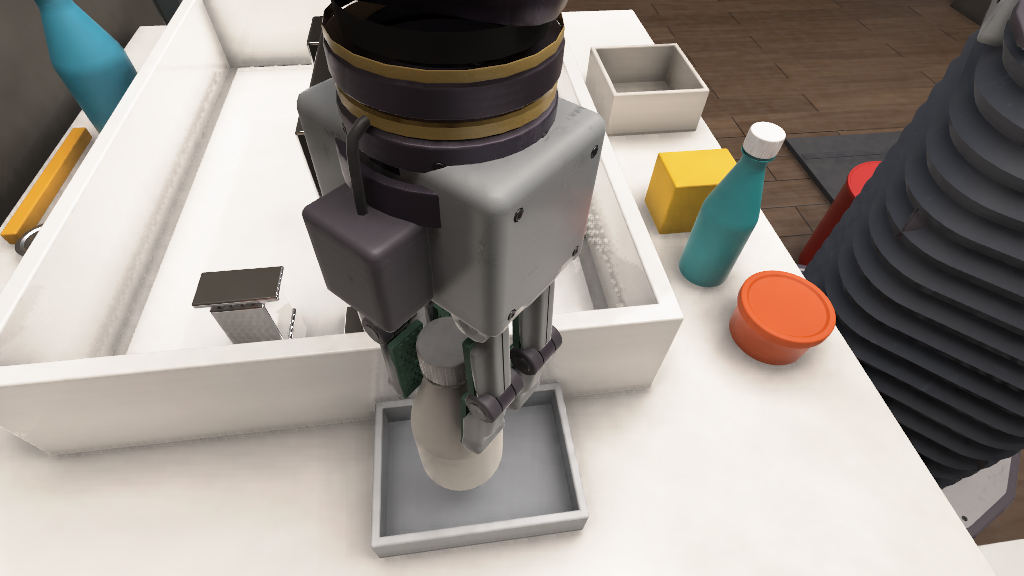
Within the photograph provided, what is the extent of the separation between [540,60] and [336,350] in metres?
0.252

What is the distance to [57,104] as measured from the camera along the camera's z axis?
646 mm

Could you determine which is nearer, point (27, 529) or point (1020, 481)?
point (27, 529)

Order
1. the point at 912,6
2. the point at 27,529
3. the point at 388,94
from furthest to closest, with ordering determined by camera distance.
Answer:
the point at 912,6 → the point at 27,529 → the point at 388,94

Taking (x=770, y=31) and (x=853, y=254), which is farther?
(x=770, y=31)

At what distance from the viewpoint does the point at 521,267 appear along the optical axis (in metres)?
0.153

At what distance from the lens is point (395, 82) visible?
0.385ft

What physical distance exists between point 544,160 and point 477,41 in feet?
0.114

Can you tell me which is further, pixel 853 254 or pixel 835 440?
pixel 853 254

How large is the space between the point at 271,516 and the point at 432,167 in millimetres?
328

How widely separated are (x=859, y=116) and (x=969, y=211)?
1904mm

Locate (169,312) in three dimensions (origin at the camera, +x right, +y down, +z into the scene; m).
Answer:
(-0.302, 0.022, 0.453)

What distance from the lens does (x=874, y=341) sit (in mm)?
632

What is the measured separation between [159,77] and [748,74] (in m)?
2.298

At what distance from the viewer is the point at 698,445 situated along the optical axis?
39.6cm

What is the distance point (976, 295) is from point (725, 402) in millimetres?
337

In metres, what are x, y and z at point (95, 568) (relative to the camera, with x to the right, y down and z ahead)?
(-0.271, 0.182, 0.334)

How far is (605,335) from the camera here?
35.2 cm

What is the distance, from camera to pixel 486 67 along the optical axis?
0.116m

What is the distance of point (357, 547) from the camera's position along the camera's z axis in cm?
34.6

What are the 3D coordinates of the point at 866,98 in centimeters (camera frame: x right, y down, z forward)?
(146.7, -78.4, 212.7)

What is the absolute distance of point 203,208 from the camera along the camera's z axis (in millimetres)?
537

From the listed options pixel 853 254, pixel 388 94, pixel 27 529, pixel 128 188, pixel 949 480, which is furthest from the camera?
pixel 949 480
